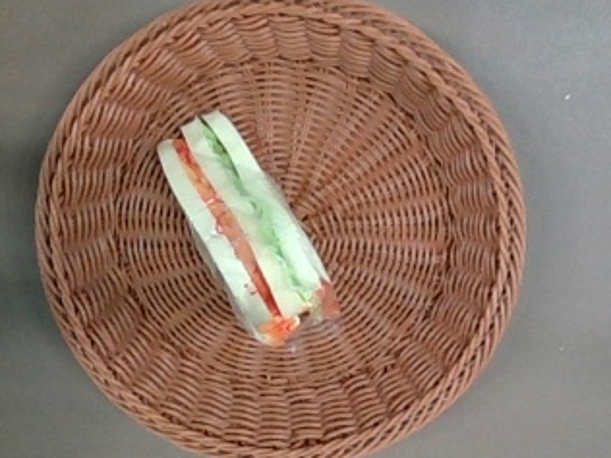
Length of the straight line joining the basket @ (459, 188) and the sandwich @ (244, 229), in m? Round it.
Around 0.15 meters.
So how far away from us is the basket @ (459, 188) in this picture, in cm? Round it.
The basket @ (459, 188) sits about 47 centimeters away.
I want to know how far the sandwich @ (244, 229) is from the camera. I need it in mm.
Around 407 millimeters.
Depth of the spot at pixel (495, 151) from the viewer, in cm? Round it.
I'd say 44 centimeters.
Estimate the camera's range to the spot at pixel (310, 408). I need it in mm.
498 millimeters or so.
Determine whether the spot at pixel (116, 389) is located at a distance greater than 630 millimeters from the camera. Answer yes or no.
No.
